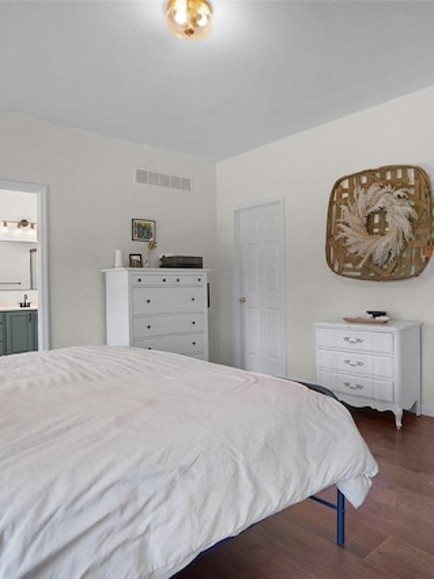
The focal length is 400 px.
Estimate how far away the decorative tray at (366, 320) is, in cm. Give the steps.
Edge pixels: (342, 319), (390, 319)
Real span ≈ 37.7 cm
Span in the image = 390 − 342 = 48 px
Depth = focal length × real span / span in the image = 400 × 37.7 / 48 = 314.2 cm
